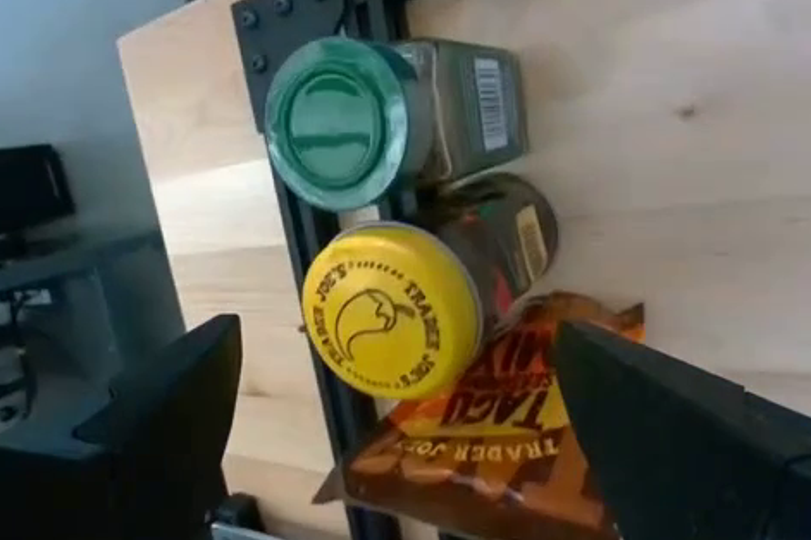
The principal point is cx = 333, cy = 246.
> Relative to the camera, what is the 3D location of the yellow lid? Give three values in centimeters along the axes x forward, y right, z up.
(14.2, 1.5, -1.6)
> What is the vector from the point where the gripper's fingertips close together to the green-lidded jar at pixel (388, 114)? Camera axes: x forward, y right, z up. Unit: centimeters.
(2.6, 0.3, 5.1)
